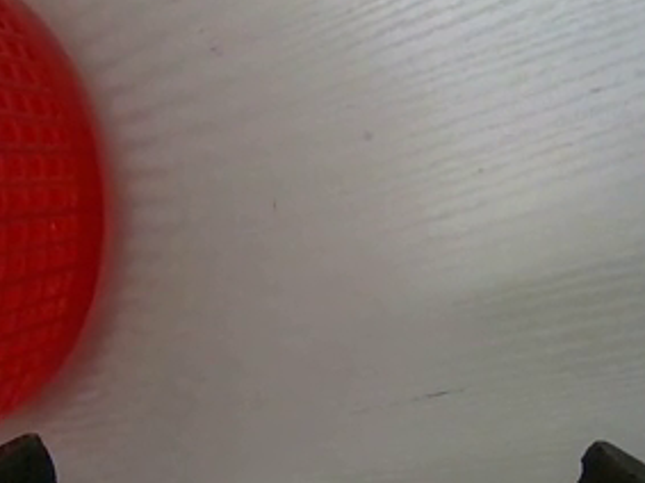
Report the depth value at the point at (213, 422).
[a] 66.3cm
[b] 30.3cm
b
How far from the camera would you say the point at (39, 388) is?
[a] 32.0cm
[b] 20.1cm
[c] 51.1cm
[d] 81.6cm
a
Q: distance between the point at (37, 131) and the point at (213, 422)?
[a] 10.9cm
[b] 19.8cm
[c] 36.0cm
a
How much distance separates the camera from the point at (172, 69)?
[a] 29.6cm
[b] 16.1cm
a
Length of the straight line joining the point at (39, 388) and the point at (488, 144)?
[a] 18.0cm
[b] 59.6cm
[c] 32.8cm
a
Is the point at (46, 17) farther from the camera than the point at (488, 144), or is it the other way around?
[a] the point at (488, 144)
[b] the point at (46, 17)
b
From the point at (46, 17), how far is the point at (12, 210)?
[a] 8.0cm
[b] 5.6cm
a
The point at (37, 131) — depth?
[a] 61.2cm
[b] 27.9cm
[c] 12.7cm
b
